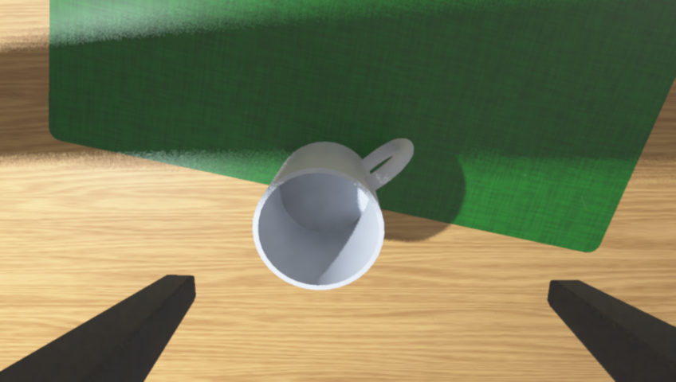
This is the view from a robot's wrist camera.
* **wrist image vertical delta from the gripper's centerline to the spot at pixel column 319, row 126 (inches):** up by 1.3
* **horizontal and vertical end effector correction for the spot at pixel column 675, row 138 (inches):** right by 9.9, then up by 0.9
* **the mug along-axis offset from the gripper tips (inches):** 7.8
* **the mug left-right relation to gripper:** left
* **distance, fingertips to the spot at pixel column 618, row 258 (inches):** 12.4
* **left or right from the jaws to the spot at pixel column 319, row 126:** left
